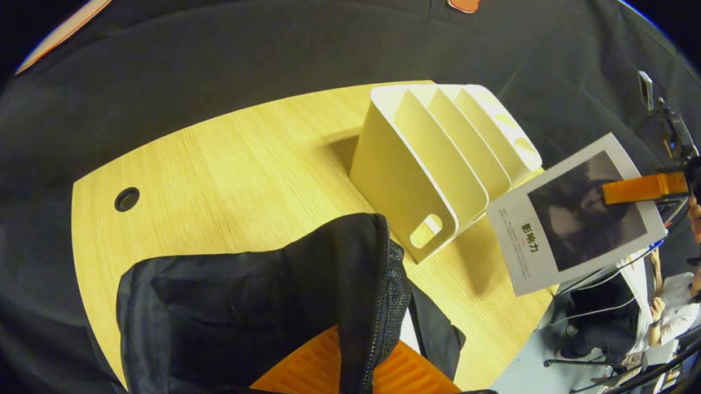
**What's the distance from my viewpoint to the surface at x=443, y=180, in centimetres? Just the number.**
39.9

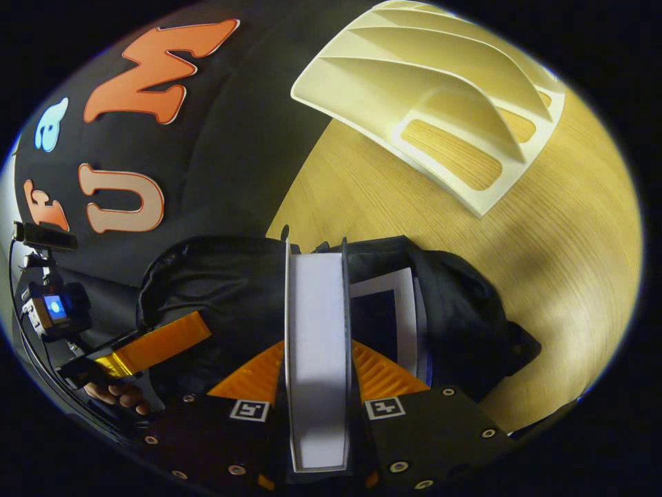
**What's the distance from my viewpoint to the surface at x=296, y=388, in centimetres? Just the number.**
9.7

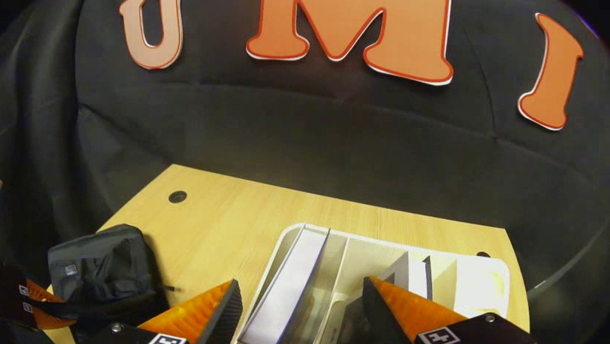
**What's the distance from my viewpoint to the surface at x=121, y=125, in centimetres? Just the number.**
66.0

